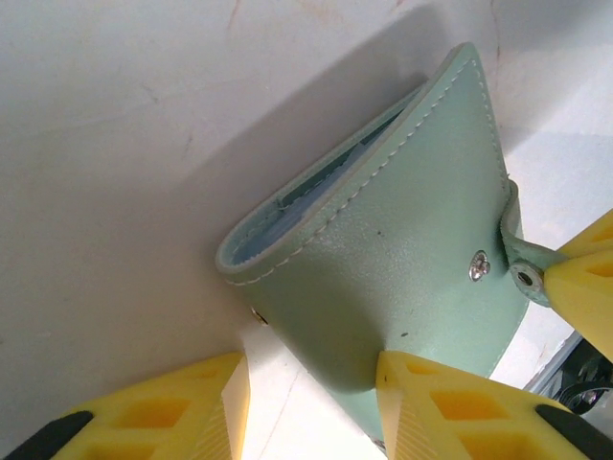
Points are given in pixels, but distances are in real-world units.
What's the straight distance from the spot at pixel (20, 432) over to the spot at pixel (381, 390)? 2.9 inches
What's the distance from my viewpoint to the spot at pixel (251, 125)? 3.0 inches
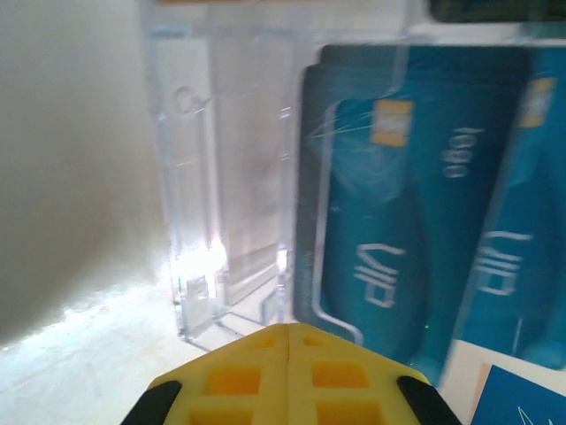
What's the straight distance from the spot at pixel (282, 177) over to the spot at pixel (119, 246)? 2.9 inches
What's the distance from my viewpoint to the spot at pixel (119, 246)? 3.7 inches
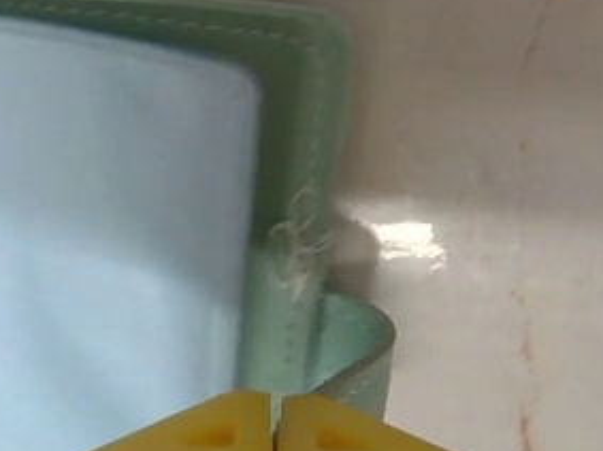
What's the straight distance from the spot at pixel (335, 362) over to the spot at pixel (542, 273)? 1.3 inches
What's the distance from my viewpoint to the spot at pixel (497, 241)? 5.0 inches
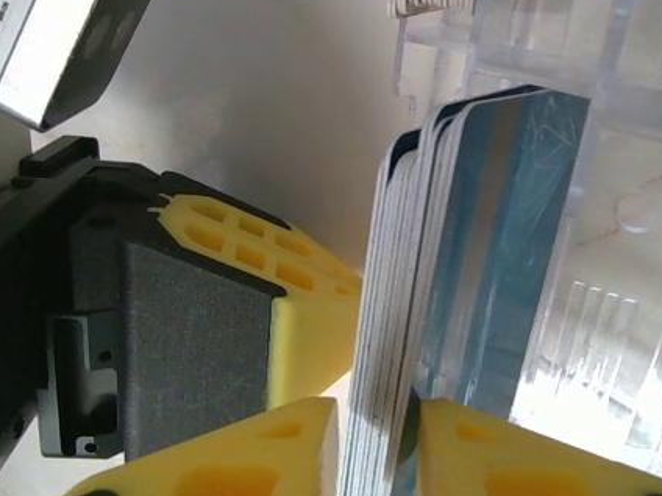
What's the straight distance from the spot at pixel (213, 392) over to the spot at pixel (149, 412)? 0.6 inches
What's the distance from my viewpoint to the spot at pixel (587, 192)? 5.6 inches
